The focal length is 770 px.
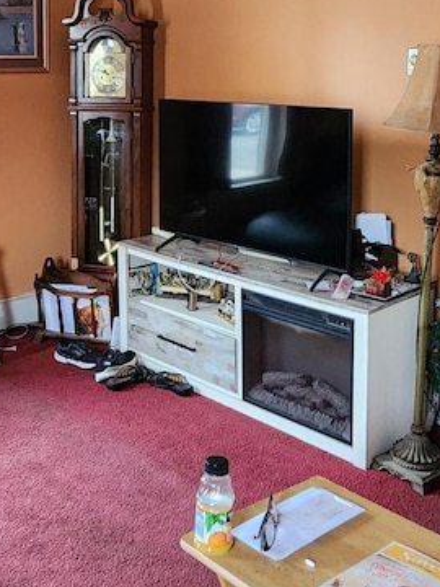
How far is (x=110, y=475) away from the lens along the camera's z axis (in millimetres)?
2973

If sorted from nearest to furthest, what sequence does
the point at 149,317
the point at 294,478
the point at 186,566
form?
the point at 186,566
the point at 294,478
the point at 149,317

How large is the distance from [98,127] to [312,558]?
9.73ft

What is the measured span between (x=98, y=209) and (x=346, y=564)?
2888 mm

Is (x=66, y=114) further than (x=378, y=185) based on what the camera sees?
Yes

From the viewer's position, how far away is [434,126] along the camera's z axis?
2522 millimetres

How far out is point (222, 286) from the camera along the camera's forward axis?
12.1 ft

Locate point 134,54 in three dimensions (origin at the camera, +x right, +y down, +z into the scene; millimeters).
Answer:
(-445, -1241, 3858)

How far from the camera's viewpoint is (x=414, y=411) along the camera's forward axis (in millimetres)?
2981

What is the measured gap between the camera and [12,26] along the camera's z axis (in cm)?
399

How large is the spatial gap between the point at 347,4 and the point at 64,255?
2269 mm

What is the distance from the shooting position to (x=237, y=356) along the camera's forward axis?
343cm

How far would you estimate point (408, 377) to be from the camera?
10.4 feet

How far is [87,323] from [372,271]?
1677 millimetres

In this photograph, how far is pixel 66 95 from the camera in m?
4.33

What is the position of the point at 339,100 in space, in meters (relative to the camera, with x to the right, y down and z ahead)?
(0.54, -0.87, 3.36)

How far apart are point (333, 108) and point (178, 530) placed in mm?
1685

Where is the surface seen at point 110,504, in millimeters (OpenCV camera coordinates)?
(-376, 699, 2793)

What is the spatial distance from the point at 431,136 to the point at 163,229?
59.6 inches

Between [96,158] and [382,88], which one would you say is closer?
[382,88]

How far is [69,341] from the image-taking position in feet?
13.5

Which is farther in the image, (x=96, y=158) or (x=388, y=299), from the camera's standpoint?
(x=96, y=158)

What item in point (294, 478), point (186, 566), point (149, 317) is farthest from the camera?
point (149, 317)
